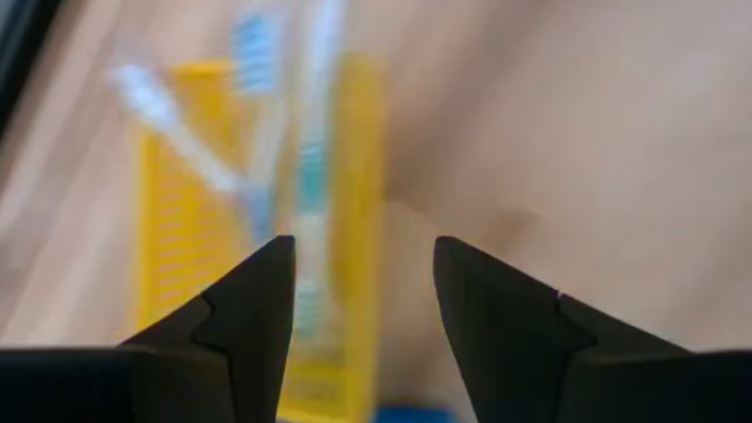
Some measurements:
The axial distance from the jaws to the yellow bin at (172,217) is 107 mm.
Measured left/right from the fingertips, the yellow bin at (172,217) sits 84 mm to the left.
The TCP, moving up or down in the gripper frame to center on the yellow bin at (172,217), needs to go 38 mm down.
